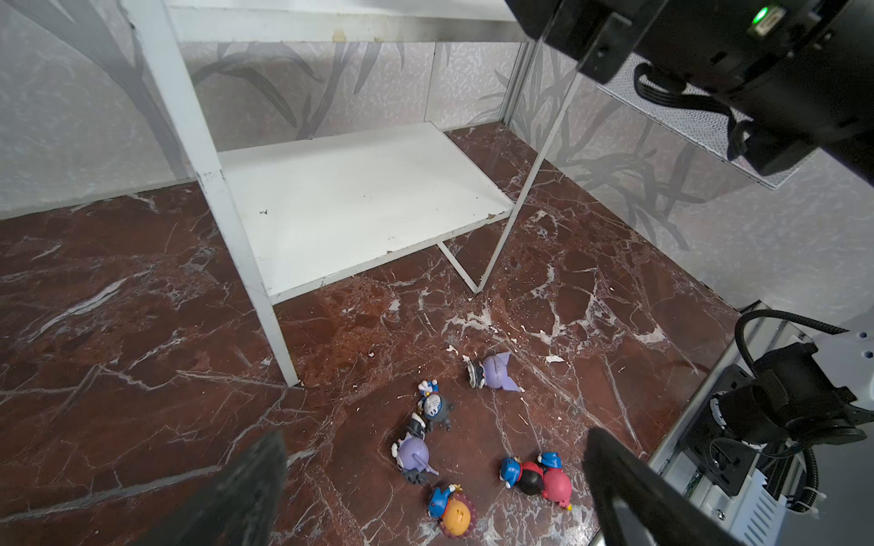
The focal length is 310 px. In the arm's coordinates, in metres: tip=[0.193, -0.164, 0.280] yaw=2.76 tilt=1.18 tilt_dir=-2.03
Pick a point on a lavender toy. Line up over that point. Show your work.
Lavender toy: pixel (490, 372)
Where the gripper would land: (383, 522)
Offset right in the image ≈ 0.117 m
Offset up in the image ≈ 0.138 m
Image right, in the arm's axes = (cos(yaw), sin(yaw)) = (cos(2.76), sin(2.76)) = (-0.928, 0.372)
Image up, in the arm's axes = (-sin(yaw), cos(yaw)) = (-0.372, -0.928)
Move = offset right × image right + offset up × image up = 0.117 × (-0.928, 0.372) + 0.138 × (-0.372, -0.928) = (-0.160, -0.085) m
New position = tip + move = (0.193, -0.164) + (-0.160, -0.085) = (0.033, -0.249) m
Distance to move = √((-0.160)² + (-0.085)²) = 0.181 m
Lined up to begin with (within 0.02 m)? 0.181 ≥ 0.02, so no
